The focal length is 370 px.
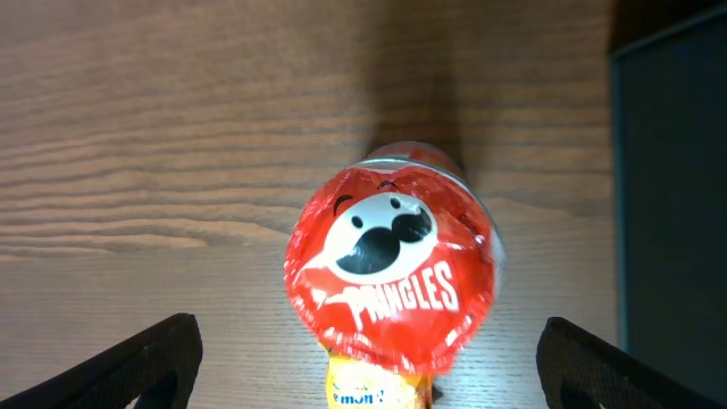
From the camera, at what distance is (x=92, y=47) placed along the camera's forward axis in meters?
0.224

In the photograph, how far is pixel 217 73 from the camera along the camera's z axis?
21.4 centimetres

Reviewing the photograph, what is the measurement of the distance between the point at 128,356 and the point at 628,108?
222 millimetres

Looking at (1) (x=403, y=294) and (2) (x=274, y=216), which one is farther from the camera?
(2) (x=274, y=216)

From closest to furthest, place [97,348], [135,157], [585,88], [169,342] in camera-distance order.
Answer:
[169,342] → [585,88] → [135,157] → [97,348]

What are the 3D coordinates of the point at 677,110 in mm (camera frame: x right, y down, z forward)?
(151, -46, 178)

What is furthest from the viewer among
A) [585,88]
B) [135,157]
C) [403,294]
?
[135,157]

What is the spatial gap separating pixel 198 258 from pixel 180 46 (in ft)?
0.434

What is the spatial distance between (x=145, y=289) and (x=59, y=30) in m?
0.174

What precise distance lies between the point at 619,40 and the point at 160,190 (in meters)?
0.272

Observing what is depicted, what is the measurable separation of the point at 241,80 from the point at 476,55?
0.430 ft

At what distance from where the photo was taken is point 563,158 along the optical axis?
192 mm

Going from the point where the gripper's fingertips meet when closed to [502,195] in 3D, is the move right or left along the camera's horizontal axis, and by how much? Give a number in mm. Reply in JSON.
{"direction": "right", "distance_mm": 76}

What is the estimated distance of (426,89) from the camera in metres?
0.196

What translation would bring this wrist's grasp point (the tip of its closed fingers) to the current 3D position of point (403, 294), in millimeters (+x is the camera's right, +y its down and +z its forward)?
(12, -8, 9)

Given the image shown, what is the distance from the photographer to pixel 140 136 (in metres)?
0.232

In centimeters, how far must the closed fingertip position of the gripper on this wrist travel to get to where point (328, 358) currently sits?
16.4

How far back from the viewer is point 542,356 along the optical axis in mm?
93

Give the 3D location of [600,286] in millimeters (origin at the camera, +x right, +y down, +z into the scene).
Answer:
(130, 45, 203)

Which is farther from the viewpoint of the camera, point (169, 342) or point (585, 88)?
point (585, 88)

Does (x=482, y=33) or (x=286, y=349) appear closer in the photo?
(x=482, y=33)

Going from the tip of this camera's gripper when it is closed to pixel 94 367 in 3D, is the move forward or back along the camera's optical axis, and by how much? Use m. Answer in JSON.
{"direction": "back", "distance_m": 0.031}

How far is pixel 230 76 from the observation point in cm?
21.4

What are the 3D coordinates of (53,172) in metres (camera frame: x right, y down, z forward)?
(-0.213, -0.023, 0.249)

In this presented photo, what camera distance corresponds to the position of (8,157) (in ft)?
0.831

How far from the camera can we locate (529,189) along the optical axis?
0.199 m

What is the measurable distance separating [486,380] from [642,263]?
111mm
